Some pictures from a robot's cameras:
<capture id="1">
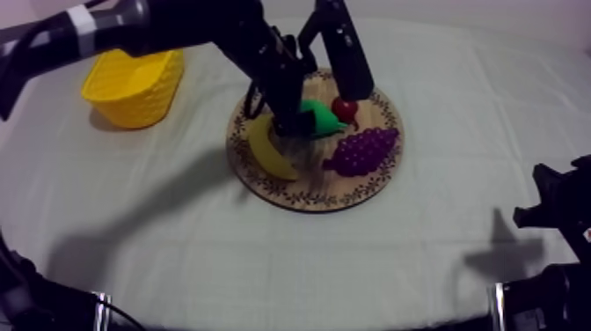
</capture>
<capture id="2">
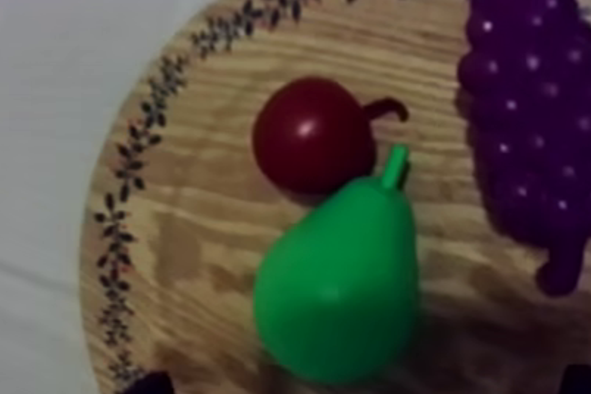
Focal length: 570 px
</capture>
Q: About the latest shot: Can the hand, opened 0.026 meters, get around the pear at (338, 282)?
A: no
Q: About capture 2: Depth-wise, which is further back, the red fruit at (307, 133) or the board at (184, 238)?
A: the board
